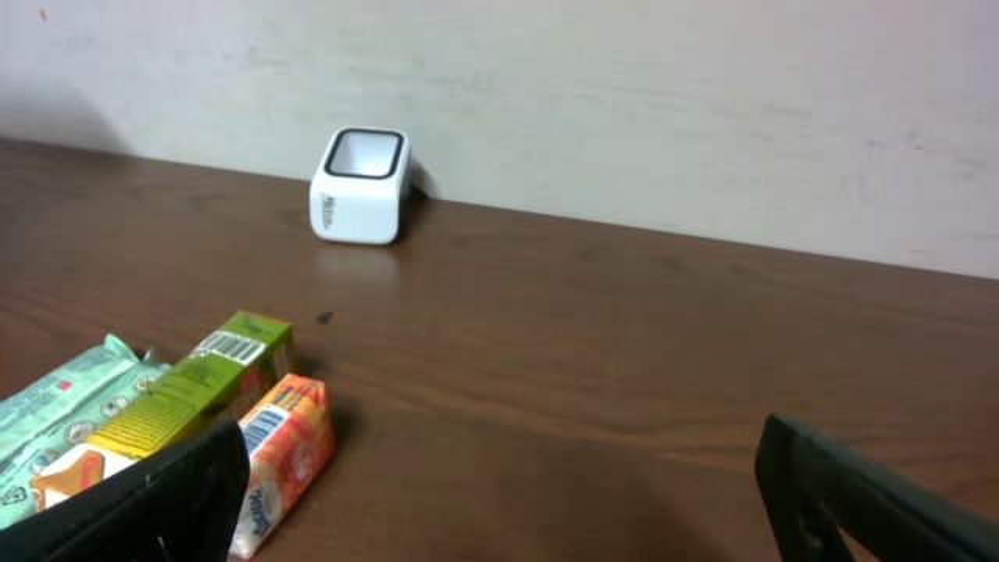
Counting everything to the gripper's left as seen by the camera, is the white scanner at [359, 189] one of the things counted? -> yes
To close up the packing gap between the gripper and the white scanner at [359, 189], which direction should the white scanner at [359, 189] be pushed, as seen from the camera, right or left? -> right
Suppose the image is mirrored top-to-bottom; is the green-and-white packet at [67, 405] then positioned higher in it than the white scanner at [359, 189]? -> yes
